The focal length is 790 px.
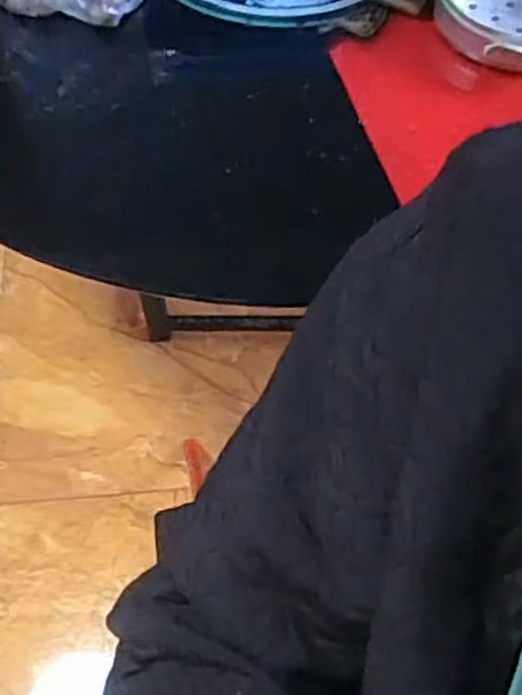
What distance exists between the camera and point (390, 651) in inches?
8.94

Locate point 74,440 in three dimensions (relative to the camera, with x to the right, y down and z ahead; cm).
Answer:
(-33.8, 16.8, 144.0)

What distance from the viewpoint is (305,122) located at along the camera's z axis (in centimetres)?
85.9

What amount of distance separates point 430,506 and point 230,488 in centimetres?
9.6

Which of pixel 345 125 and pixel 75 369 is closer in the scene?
pixel 345 125

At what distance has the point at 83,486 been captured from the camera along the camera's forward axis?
4.583ft

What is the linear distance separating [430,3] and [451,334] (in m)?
0.825

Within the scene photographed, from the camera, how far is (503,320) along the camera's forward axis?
20.6 centimetres

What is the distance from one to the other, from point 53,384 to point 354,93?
86.1 centimetres

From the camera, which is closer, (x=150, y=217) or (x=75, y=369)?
(x=150, y=217)

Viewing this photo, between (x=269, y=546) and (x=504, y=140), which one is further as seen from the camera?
(x=269, y=546)

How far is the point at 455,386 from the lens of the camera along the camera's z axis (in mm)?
208

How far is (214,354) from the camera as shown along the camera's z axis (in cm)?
149.4

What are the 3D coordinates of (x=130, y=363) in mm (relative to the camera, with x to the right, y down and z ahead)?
(-248, 29, 1503)

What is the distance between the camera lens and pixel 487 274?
0.209 meters

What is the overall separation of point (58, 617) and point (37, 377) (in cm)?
43.5

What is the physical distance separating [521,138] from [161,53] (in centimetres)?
89.6

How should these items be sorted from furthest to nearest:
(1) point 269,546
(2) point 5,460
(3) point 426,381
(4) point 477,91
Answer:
(2) point 5,460 > (4) point 477,91 > (1) point 269,546 > (3) point 426,381

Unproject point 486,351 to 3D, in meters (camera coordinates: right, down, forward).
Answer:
(0.058, 0.001, 0.206)

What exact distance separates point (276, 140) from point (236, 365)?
695 millimetres

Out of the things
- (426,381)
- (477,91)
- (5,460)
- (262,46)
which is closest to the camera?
(426,381)

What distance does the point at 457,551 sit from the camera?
217mm

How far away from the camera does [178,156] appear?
0.836 metres
